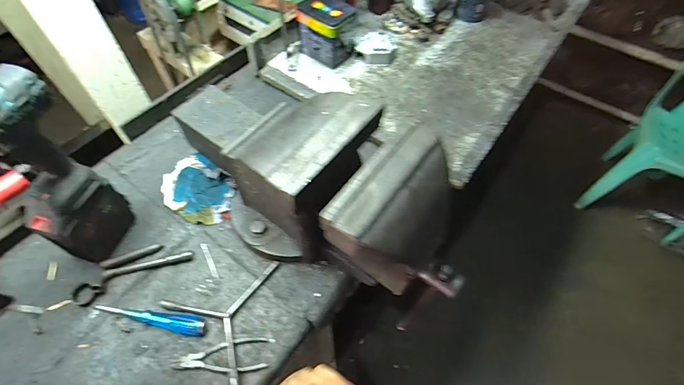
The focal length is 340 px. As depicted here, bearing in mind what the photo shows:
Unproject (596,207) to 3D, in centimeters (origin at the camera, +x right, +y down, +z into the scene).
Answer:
(129.3, 7.6, 176.0)

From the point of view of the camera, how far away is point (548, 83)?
2.143 meters

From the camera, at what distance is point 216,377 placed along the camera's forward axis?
53.4 cm

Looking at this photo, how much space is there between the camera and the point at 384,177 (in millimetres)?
413

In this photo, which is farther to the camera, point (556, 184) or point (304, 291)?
point (556, 184)

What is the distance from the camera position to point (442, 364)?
129.0 centimetres

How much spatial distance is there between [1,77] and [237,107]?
321 millimetres

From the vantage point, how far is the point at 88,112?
3.558ft

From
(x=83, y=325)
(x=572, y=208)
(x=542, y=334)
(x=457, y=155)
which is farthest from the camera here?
(x=572, y=208)

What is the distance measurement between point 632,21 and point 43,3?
248.4cm

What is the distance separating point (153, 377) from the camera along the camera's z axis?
54.2 cm

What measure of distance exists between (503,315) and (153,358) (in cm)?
117.4

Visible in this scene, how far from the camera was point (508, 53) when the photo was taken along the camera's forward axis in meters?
0.962

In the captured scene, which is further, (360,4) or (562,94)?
(562,94)

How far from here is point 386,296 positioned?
4.517 feet

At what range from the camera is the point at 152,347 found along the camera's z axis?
1.855 ft

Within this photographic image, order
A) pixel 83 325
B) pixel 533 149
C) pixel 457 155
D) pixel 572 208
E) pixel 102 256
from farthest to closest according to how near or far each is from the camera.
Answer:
pixel 533 149, pixel 572 208, pixel 457 155, pixel 102 256, pixel 83 325

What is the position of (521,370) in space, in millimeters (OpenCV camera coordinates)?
(648, 640, 1248)

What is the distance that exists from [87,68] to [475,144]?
0.868m

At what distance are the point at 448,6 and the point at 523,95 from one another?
0.394 m

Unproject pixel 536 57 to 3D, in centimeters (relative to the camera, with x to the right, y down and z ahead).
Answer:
(53.7, -37.5, 95.3)

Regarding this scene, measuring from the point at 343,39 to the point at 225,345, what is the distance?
74.9 cm

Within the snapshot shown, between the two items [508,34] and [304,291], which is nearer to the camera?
[304,291]
